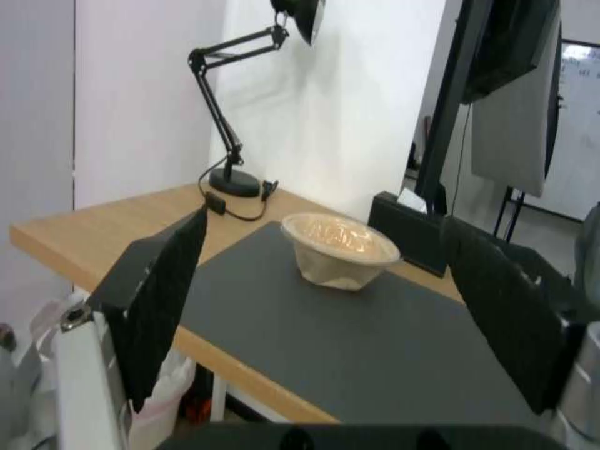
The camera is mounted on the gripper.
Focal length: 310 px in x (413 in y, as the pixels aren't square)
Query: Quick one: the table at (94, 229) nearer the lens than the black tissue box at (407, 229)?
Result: Yep
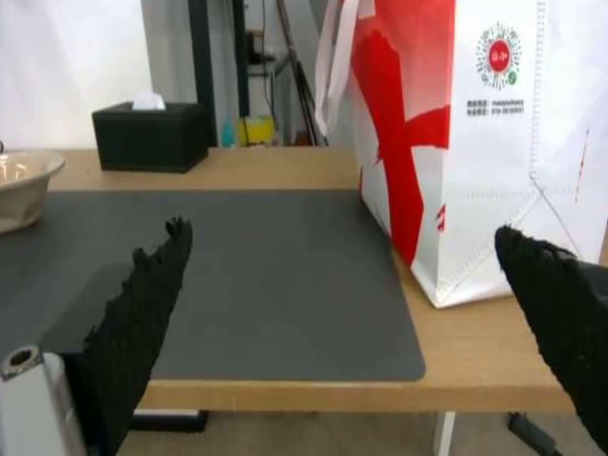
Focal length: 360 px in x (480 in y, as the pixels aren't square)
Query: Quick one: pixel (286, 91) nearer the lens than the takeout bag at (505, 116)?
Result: Nope
